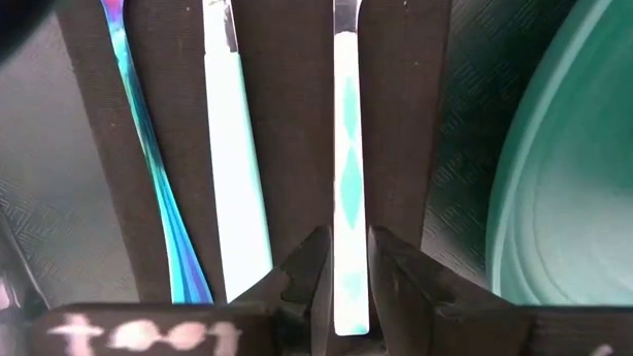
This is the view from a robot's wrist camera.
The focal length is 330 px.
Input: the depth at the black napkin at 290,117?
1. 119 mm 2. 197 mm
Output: 1. 119 mm
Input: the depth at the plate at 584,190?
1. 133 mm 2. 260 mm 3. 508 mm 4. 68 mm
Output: 1. 133 mm
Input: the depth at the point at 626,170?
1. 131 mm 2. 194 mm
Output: 1. 131 mm
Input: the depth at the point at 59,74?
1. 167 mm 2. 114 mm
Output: 2. 114 mm
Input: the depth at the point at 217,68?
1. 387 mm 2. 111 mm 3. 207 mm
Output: 2. 111 mm
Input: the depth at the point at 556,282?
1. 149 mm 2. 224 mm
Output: 1. 149 mm
